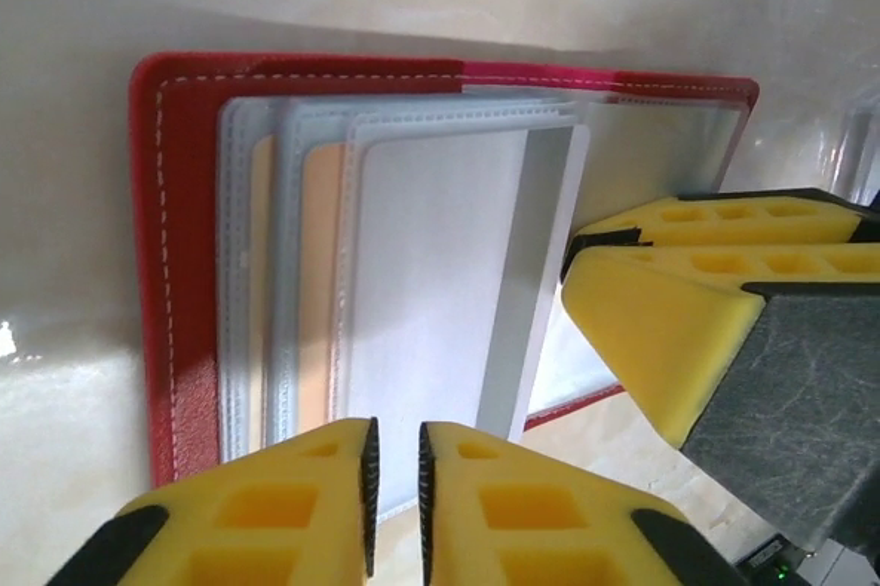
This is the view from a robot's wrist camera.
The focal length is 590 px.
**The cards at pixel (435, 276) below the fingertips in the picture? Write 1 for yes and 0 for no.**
0

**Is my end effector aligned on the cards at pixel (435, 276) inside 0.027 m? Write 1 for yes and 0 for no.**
1

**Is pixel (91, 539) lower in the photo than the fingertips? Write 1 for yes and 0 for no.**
1

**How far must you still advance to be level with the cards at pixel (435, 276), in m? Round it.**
0.04

